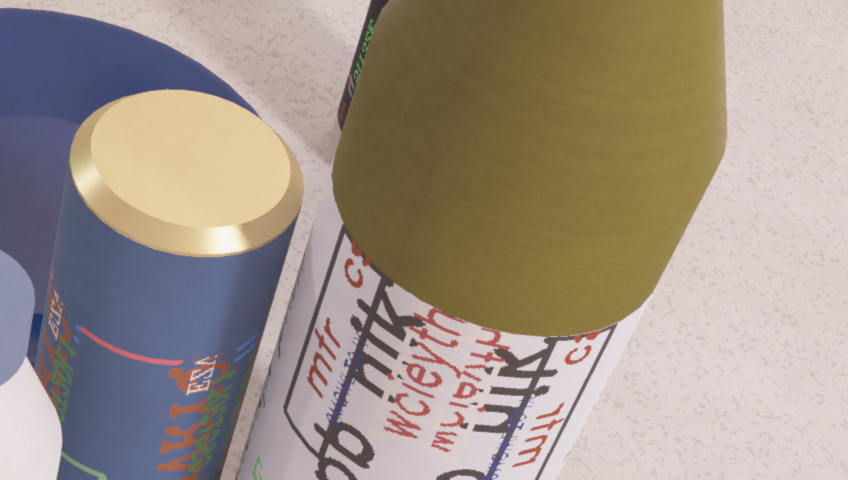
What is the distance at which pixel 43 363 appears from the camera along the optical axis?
0.41 metres

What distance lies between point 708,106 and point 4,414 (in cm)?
15.0

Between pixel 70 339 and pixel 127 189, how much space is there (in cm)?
4.7

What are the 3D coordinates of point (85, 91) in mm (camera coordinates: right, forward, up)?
(-115, 572, 50)

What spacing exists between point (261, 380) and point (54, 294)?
0.426 feet

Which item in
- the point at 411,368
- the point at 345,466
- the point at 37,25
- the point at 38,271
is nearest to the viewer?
the point at 411,368

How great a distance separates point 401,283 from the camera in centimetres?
34.2

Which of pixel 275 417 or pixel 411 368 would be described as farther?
pixel 275 417

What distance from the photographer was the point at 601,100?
31.0 centimetres

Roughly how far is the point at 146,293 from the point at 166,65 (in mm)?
220

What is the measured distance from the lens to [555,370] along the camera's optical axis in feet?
1.16

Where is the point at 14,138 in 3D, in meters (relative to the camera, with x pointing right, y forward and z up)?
(-0.135, 0.554, 0.033)

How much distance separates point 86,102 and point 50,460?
243mm

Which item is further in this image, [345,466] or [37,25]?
[37,25]

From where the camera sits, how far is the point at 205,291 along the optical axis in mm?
372

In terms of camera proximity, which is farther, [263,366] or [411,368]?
[263,366]

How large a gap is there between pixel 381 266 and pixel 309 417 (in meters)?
0.06

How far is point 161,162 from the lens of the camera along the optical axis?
374mm

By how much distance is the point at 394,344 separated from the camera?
352mm

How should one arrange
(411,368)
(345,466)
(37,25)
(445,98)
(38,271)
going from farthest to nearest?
(37,25) → (38,271) → (345,466) → (411,368) → (445,98)

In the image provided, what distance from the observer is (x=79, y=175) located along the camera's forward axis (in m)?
0.37

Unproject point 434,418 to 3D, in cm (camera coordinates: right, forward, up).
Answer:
(0.2, 36.1, -3.8)

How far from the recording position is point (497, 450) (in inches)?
14.54
